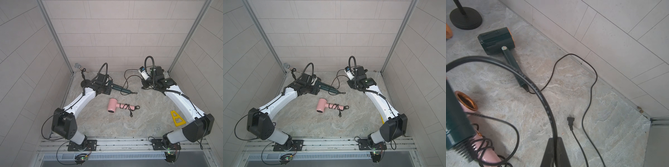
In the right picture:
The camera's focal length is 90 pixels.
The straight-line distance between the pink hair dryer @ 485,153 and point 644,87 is 24.5 in.
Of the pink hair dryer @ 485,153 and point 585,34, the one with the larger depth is point 585,34.
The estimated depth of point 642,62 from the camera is 14.3 in.
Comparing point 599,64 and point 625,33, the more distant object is point 599,64.
